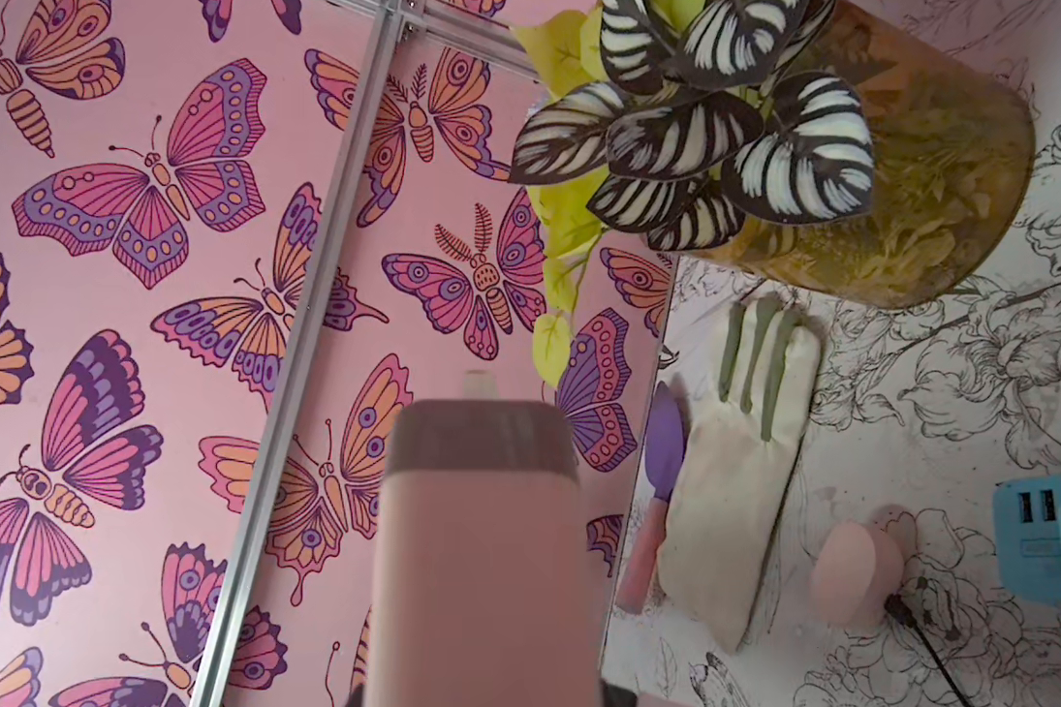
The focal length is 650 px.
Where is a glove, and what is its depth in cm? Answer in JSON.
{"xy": [748, 414], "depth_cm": 53.4}
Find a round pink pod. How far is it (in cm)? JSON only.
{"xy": [858, 567], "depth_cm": 37.6}
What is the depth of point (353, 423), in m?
0.745
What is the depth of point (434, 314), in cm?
77.2
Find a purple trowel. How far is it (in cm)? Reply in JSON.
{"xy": [664, 449], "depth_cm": 64.8}
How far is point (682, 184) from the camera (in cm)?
29.6
